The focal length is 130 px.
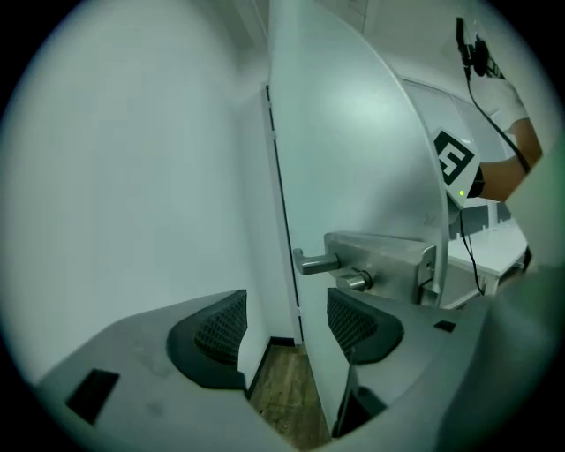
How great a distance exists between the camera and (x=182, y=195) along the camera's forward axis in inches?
17.38

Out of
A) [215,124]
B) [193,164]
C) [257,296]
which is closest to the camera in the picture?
[193,164]

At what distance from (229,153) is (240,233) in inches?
21.34

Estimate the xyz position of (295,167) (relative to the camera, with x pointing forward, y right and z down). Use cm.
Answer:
(90.7, 7.5, -41.3)

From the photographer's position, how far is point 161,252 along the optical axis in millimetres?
334

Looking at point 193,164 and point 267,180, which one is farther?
point 267,180

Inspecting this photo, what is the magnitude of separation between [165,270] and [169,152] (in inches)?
17.01

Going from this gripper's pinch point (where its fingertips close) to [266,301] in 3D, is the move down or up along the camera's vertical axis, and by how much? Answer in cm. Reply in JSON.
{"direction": "down", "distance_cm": 53.1}

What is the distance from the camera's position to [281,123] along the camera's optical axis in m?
0.909

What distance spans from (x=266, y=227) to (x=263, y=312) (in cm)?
67.5

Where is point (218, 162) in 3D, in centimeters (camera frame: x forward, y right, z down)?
(67.8, -37.8, -35.6)

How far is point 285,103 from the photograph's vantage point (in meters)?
0.896

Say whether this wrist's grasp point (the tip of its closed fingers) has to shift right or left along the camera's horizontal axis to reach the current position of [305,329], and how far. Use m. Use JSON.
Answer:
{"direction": "right", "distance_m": 0.159}

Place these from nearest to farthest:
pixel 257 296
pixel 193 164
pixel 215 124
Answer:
1. pixel 193 164
2. pixel 215 124
3. pixel 257 296

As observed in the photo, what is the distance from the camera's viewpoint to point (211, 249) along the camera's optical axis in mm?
563

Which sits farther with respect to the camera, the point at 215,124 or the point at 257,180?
the point at 257,180

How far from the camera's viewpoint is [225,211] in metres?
0.705

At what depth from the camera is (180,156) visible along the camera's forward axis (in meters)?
0.431

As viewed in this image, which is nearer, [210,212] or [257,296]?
[210,212]

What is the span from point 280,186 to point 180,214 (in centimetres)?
66.9

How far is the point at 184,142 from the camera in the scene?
0.443m

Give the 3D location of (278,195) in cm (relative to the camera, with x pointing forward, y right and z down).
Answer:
(93.2, -4.4, -21.0)

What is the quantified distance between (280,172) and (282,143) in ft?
0.780

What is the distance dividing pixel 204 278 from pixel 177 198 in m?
0.342

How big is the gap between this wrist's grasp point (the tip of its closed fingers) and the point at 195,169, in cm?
64.8

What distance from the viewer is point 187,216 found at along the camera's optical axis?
18.11 inches

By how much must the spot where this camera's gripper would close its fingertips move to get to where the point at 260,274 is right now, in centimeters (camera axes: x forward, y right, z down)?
(82.5, -18.2, 30.6)
